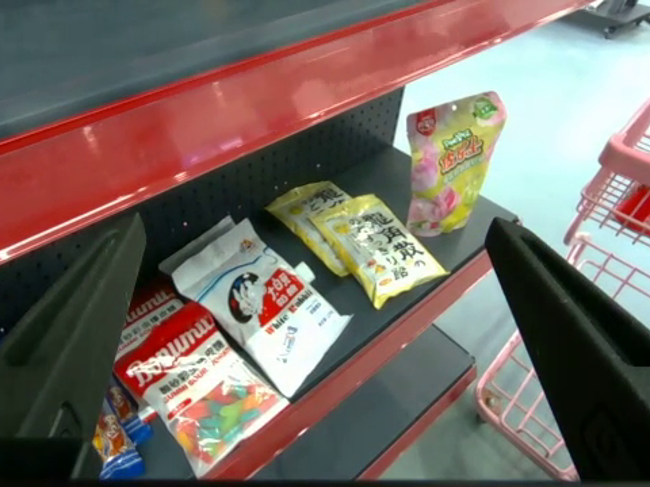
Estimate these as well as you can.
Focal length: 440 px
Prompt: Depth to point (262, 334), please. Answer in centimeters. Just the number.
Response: 53.1

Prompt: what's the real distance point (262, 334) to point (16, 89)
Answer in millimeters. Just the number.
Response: 397

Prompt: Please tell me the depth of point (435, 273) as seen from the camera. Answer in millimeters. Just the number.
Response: 649

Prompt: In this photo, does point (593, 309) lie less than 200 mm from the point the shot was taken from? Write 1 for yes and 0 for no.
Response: 1

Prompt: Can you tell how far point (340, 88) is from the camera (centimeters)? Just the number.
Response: 24.4

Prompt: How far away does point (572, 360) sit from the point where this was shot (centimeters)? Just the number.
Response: 9.4

